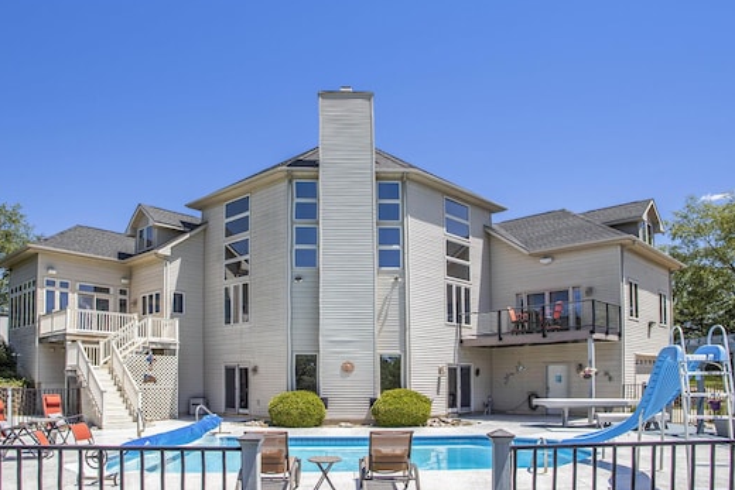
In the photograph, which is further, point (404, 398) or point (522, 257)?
point (522, 257)

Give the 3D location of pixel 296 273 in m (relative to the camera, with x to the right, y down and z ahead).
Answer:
(-2.28, 0.90, 21.86)

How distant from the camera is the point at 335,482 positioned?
11.1 meters

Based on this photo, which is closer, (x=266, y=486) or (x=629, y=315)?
(x=266, y=486)

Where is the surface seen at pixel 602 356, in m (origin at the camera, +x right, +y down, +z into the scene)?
(7.66, 3.64, 22.50)

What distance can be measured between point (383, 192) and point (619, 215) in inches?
364

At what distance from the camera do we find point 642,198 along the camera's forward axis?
2673 cm

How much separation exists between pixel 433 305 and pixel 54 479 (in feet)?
45.0

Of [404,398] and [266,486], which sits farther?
[404,398]

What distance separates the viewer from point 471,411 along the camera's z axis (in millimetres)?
23701

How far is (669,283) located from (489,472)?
61.1 ft

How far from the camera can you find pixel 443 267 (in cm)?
2339

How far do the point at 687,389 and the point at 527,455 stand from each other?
3.47 meters

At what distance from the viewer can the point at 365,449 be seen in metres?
16.5

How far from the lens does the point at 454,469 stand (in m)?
13.1

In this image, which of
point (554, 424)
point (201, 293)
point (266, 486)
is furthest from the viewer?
point (201, 293)

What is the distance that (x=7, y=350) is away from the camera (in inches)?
1040

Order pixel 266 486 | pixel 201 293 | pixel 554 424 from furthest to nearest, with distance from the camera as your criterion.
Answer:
pixel 201 293, pixel 554 424, pixel 266 486

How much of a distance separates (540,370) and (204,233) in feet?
42.2

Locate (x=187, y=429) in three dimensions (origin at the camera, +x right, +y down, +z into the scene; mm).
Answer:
(-3243, 3329, 12339)

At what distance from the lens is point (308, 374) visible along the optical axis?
21.6 metres

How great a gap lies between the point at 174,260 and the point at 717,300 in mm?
32707

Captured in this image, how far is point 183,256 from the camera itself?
24.3m
